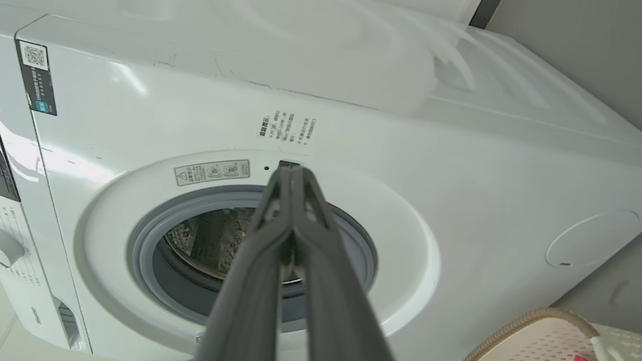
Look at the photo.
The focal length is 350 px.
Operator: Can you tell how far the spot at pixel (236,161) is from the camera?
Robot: Approximately 14.1 inches
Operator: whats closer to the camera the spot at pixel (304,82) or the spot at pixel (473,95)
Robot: The spot at pixel (304,82)
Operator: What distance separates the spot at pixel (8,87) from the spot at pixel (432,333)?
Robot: Approximately 25.3 inches
